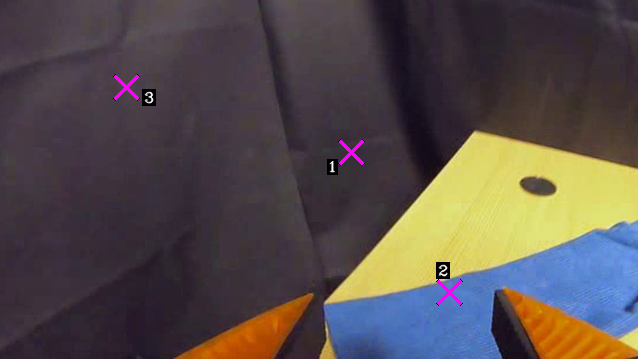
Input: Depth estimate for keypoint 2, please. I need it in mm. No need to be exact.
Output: The depth is 347 millimeters.
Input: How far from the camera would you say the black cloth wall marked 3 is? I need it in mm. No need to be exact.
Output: Roughly 488 millimeters from the viewpoint.
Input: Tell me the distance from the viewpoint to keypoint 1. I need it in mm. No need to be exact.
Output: 802 millimeters or so.
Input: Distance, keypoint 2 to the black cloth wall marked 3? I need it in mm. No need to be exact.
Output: Straight line: 526 millimeters.
